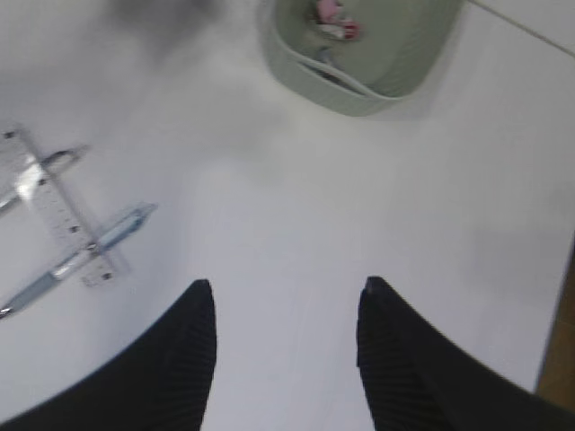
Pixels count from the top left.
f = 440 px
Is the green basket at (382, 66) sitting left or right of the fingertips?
Right!

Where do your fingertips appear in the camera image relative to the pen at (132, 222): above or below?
The fingertips appear below the pen at (132, 222) in the camera image.

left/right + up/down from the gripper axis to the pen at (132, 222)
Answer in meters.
It's 0.131 m left and 0.109 m down.

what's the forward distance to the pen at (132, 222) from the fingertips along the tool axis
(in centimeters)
25.3 cm along the approach axis.

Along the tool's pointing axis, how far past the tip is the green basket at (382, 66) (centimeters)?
Still 38.8 cm.

